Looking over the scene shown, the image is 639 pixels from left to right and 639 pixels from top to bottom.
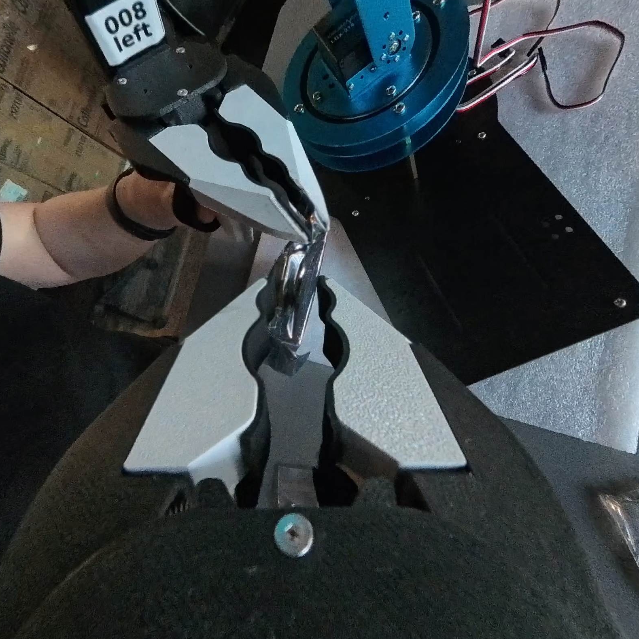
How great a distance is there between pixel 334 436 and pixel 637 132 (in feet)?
0.892

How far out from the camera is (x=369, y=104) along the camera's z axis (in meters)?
0.199

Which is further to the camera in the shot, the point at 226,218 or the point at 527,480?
the point at 226,218

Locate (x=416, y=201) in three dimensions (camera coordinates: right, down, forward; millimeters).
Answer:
(73, -90, 250)

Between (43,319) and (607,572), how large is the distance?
46.0 cm

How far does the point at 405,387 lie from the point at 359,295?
18.2cm

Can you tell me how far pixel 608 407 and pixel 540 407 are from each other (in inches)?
1.24

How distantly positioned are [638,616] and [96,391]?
41.1 cm

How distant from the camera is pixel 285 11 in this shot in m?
0.355

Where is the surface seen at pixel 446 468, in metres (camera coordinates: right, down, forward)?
(0.025, 0.029, 0.066)

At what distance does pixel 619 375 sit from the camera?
194 millimetres

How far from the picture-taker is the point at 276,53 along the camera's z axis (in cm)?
35.0

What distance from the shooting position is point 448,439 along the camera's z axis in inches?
2.81

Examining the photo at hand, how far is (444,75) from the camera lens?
183 millimetres

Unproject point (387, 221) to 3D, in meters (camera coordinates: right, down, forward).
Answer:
(0.052, -0.077, 0.256)

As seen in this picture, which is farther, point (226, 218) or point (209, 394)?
point (226, 218)

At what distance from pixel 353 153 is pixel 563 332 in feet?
0.550

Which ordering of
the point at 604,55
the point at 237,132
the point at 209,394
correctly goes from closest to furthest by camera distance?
the point at 209,394 < the point at 237,132 < the point at 604,55

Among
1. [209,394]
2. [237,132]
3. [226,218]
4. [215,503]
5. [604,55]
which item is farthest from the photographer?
[604,55]

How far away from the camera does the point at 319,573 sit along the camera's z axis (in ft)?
0.156

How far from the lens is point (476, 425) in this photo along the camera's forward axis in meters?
0.075

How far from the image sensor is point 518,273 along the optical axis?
0.217 metres

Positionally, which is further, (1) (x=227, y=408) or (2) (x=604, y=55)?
(2) (x=604, y=55)
